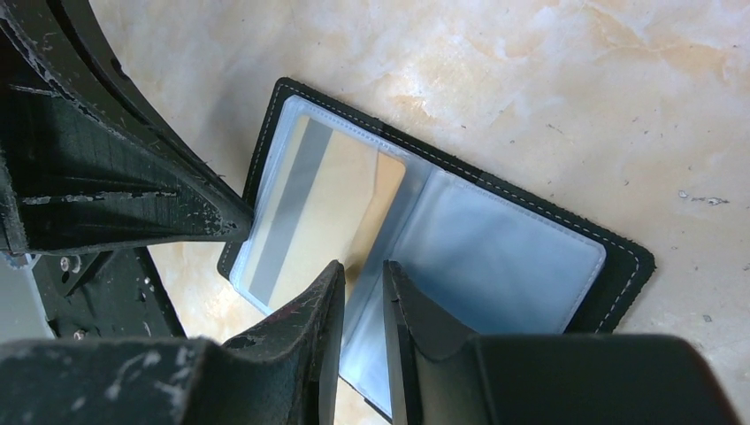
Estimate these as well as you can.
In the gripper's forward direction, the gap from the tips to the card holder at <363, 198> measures 2.0 centimetres.
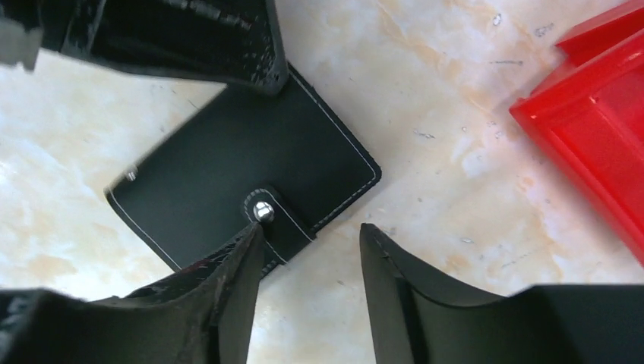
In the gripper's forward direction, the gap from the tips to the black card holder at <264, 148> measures 3.4 centimetres.
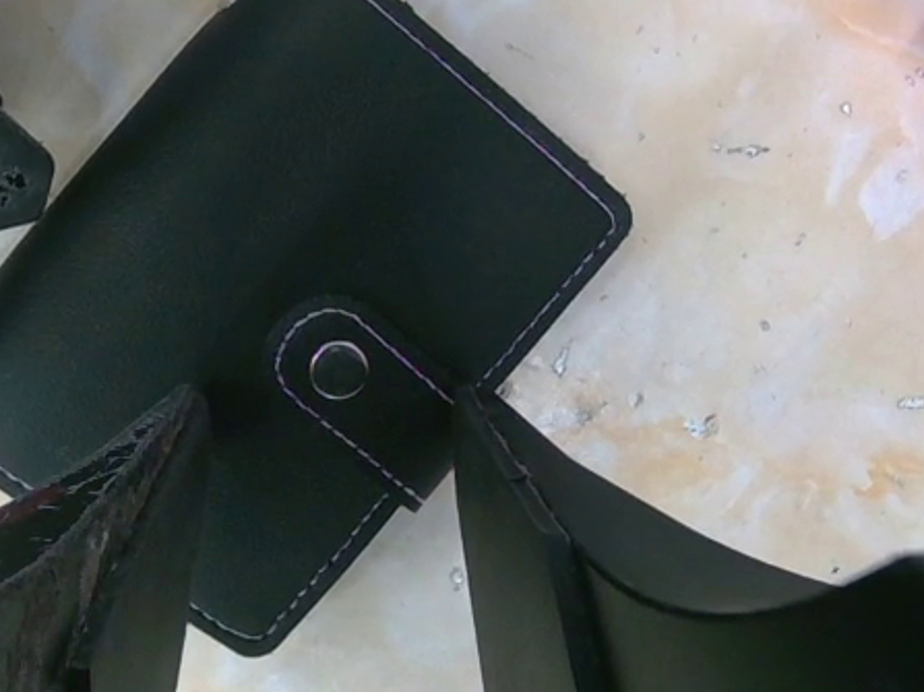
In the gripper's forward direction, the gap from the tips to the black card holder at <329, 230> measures 2.3 centimetres.
